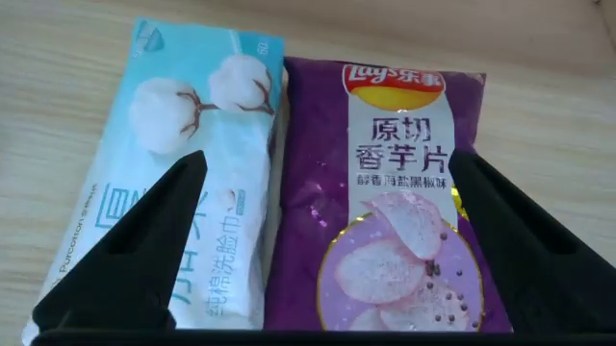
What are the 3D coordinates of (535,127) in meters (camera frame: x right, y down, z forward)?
(0.225, -0.044, 0.307)

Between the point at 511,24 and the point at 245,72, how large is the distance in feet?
1.065

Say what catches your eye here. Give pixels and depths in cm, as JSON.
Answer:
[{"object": "pale blue tissue pack", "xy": [227, 150], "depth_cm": 18.6}, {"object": "purple chip bag", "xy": [395, 201], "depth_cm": 18.8}]

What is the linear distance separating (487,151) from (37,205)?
1.192ft

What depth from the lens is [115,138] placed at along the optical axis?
0.185 meters

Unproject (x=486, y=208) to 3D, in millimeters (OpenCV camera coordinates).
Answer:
(55, 11, 95)

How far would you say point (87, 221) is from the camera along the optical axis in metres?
0.167

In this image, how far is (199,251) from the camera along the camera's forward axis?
162mm

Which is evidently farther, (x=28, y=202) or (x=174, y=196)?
(x=28, y=202)

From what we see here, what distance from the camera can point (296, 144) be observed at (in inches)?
8.19

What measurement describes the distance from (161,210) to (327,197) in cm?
11.8

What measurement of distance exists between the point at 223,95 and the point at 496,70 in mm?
293

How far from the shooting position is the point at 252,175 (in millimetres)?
184

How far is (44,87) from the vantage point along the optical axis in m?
0.249

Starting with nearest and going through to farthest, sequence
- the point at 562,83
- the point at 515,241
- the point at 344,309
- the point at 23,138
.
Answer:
the point at 515,241, the point at 344,309, the point at 23,138, the point at 562,83

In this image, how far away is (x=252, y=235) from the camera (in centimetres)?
17.3

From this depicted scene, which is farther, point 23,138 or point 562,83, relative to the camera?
point 562,83

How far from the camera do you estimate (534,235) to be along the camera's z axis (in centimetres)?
8.3
